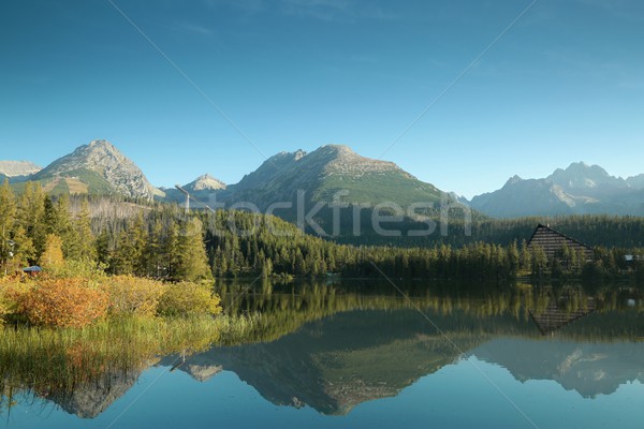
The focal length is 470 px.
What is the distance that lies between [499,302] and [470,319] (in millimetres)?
20588

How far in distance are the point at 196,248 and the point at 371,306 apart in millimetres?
29771

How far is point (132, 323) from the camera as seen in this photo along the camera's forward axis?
31.0 m

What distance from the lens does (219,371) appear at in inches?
989

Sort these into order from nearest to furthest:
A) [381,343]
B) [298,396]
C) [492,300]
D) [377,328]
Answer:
[298,396]
[381,343]
[377,328]
[492,300]

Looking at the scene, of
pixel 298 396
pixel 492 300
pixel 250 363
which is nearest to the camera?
pixel 298 396

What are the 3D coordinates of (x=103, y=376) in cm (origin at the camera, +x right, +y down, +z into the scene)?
(-987, 735, 2122)

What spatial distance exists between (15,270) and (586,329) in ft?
201

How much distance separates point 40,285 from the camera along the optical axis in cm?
2875

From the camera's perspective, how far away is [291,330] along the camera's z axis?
39.2m

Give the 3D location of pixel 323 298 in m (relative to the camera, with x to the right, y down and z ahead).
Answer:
(0.26, 13.52, 75.31)

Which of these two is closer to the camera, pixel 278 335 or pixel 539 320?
pixel 278 335

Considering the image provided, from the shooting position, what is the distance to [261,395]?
853 inches

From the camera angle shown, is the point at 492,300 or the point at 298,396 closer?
the point at 298,396

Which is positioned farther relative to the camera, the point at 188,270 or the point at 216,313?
the point at 188,270

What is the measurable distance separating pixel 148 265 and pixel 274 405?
61.8 metres

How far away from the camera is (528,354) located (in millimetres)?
29625

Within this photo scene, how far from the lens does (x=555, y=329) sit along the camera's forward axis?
3928 centimetres

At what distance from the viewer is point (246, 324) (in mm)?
39781

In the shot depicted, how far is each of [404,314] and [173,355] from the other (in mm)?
29415

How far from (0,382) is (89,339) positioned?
7221mm

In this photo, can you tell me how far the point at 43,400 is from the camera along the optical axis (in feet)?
58.9

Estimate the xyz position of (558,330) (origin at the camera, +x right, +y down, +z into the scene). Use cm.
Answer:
(1952, 961, 3872)
